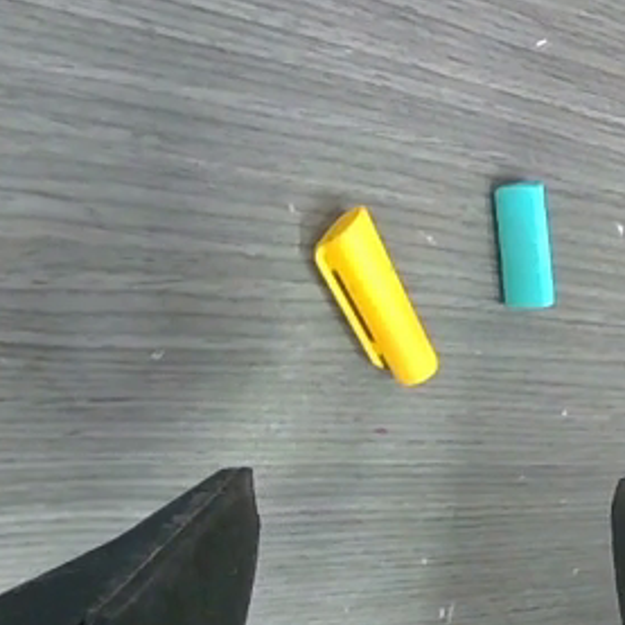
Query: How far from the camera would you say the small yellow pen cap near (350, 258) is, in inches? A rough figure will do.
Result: 7 inches
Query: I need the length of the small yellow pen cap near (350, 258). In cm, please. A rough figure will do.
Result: 4 centimeters
